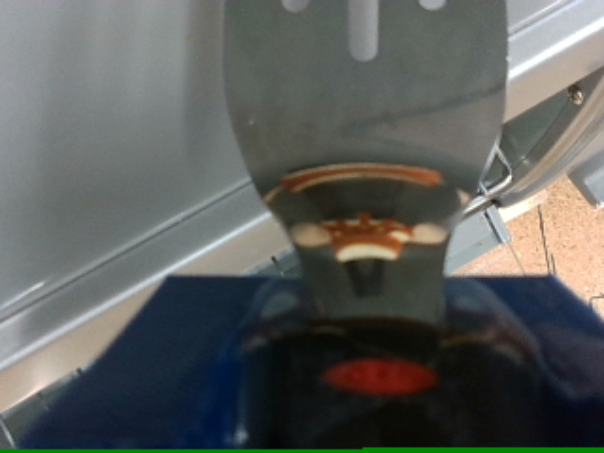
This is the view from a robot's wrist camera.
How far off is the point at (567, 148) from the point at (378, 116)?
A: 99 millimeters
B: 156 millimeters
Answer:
B
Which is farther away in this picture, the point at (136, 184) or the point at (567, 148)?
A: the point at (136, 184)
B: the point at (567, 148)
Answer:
B
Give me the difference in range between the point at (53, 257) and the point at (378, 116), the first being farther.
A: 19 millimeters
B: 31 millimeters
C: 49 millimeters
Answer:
B
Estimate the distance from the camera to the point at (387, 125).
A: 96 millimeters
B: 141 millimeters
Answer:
A
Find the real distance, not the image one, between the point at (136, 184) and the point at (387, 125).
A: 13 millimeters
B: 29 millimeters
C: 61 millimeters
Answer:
C
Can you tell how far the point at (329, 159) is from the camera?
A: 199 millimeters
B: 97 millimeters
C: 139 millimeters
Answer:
B
